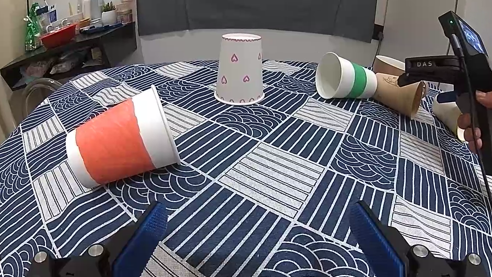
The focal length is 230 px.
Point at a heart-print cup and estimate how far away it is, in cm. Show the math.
Location: (239, 69)
Endpoints: (218, 69), (262, 69)
Size in pixels = 262 - 218 = 44 px
Physical size ≈ 6.0 cm
Depth = focal length * physical size / size in pixels = 230 * 6.0 / 44 = 31.4 cm
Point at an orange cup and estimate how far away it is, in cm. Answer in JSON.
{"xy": [122, 138], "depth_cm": 14.8}
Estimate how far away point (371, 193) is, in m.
0.188
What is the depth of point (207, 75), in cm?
40.2
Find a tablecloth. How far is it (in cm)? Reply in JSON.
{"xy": [265, 164], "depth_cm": 21.3}
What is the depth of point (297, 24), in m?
0.942
